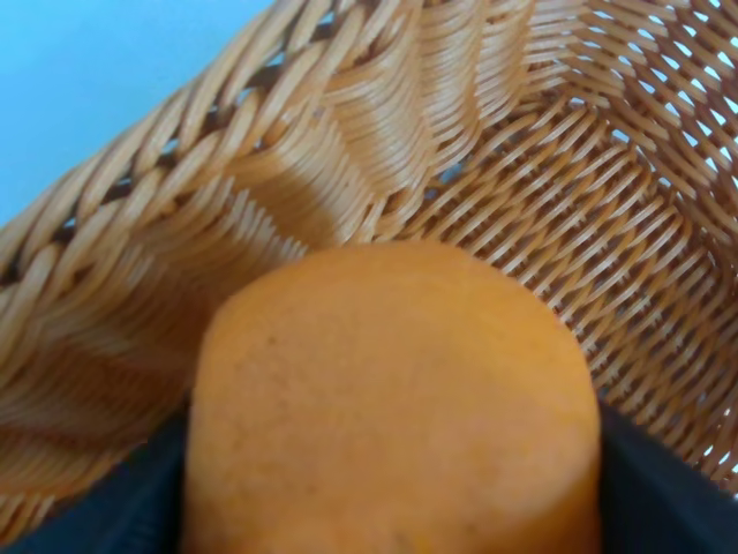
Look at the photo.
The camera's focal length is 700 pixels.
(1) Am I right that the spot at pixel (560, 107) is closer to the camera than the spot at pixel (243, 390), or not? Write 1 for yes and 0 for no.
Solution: 0
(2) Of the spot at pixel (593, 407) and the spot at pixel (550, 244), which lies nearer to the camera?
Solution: The spot at pixel (593, 407)
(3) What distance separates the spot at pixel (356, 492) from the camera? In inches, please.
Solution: 3.1 inches
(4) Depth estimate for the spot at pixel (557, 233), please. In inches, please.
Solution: 8.5 inches
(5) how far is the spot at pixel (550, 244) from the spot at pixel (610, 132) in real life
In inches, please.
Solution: 1.6 inches
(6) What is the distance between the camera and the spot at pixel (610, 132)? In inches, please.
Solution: 8.8 inches
